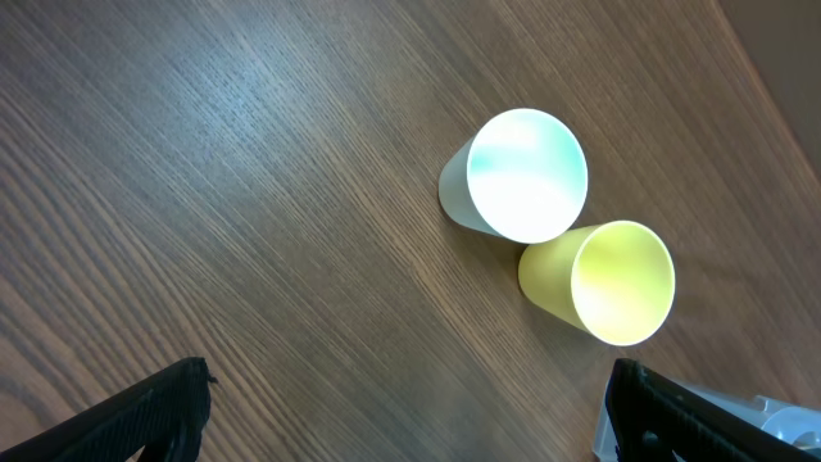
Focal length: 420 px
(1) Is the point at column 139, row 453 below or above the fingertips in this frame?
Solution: Below
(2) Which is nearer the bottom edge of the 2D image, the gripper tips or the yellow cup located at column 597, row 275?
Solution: The gripper tips
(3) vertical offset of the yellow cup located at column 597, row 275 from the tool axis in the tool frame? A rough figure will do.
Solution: Down: 0.09 metres
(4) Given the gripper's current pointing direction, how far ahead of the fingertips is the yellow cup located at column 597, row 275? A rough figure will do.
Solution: Around 0.19 metres
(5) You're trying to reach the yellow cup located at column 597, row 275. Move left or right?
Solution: Right
